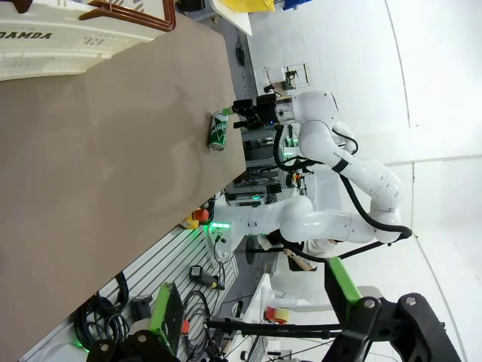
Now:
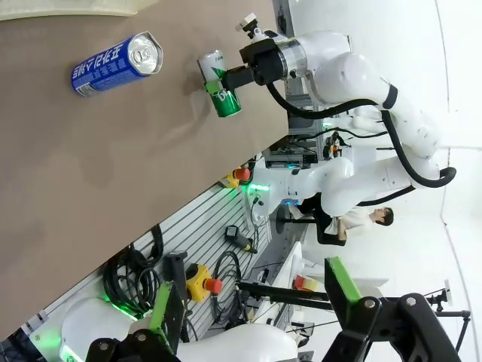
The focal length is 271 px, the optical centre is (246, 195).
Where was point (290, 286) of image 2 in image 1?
[262, 318]
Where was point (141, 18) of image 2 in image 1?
[91, 75]
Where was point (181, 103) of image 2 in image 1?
[133, 156]
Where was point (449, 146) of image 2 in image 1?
[413, 161]
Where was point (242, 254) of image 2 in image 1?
[209, 292]
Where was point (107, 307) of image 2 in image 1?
[80, 351]
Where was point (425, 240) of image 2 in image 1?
[397, 255]
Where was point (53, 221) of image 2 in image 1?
[22, 278]
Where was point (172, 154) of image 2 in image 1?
[128, 206]
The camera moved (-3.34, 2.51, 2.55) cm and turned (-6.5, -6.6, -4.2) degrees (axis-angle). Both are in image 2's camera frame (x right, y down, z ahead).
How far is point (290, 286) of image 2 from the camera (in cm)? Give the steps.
In image 1: (262, 318)
Lens distortion: too large to triangulate
Depth ~ 131.9 cm
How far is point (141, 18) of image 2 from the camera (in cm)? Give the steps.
In image 1: (91, 75)
Lens distortion: too large to triangulate
Depth ~ 37.0 cm
